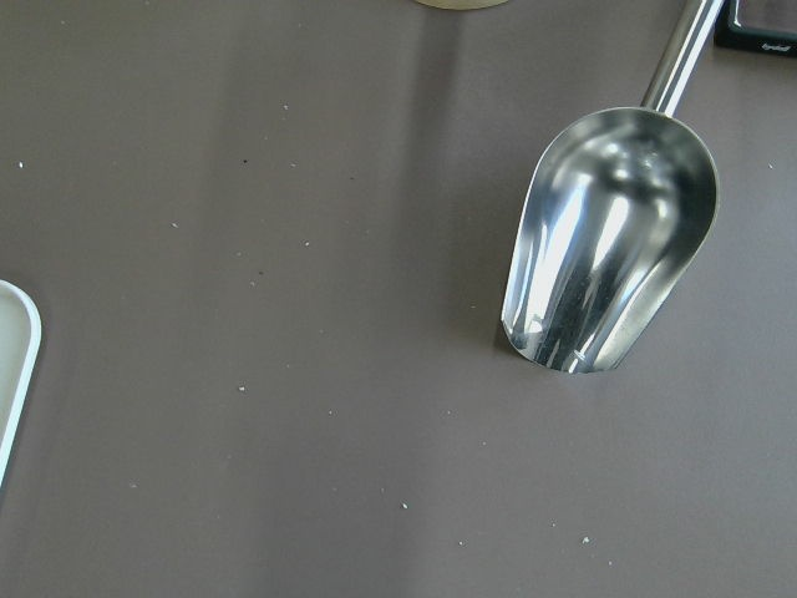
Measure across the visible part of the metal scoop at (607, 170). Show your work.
True size ≈ 9.4 cm
Edge pixels: (550, 142), (712, 223)
Size in the image = sqrt((712 - 550)^2 + (223 - 142)^2) = 181 px
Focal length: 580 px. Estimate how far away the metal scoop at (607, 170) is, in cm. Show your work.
Distance = focal length * true size / size in the image = 580 * 9.4 / 181 = 30.1 cm
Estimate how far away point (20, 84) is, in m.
0.385
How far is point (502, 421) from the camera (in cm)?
33.3
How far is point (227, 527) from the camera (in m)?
0.334
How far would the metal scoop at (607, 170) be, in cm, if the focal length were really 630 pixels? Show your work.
Distance = focal length * true size / size in the image = 630 * 9.4 / 181 = 32.7 cm
